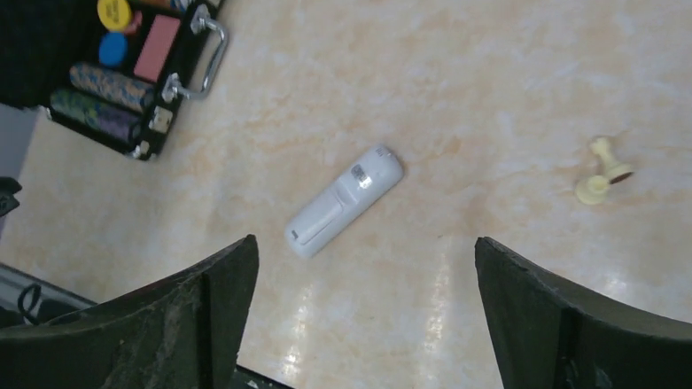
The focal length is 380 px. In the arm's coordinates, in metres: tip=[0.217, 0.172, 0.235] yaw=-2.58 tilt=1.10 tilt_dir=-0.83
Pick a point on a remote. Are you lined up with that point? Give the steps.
Remote: at (345, 201)
Where the gripper would land if lowered vertically: (452, 259)
Offset right in the image ≈ -0.102 m
Offset up in the image ≈ 0.058 m
Image right, in the arm's axes = (cos(yaw), sin(yaw)) = (cos(-2.58), sin(-2.58)) = (-0.846, -0.533)
Image up, in the arm's axes = (-sin(yaw), cos(yaw)) = (0.533, -0.846)
Move = offset right × image right + offset up × image up = -0.102 × (-0.846, -0.533) + 0.058 × (0.533, -0.846) = (0.117, 0.005) m
Goal = tip + move = (0.217, 0.172) + (0.117, 0.005) = (0.334, 0.177) m
Length of the move = √(0.117² + 0.005²) = 0.117 m
Lined up (within 0.02 m)? 0.117 ≥ 0.02, so no
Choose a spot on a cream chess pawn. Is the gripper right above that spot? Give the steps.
Cream chess pawn: at (597, 186)
Where the gripper would land if lowered vertically: (452, 259)
Offset right in the image ≈ 0.127 m
Offset up in the image ≈ 0.059 m
Image right, in the arm's axes = (cos(yaw), sin(yaw)) = (cos(-2.58), sin(-2.58)) = (-0.846, -0.533)
Image up, in the arm's axes = (-sin(yaw), cos(yaw)) = (0.533, -0.846)
Move = offset right × image right + offset up × image up = 0.127 × (-0.846, -0.533) + 0.059 × (0.533, -0.846) = (-0.076, -0.118) m
Goal = tip + move = (0.217, 0.172) + (-0.076, -0.118) = (0.141, 0.054) m
Length of the move = √((-0.076)² + (-0.118)²) = 0.140 m
Lined up (within 0.02 m)? 0.140 ≥ 0.02, so no
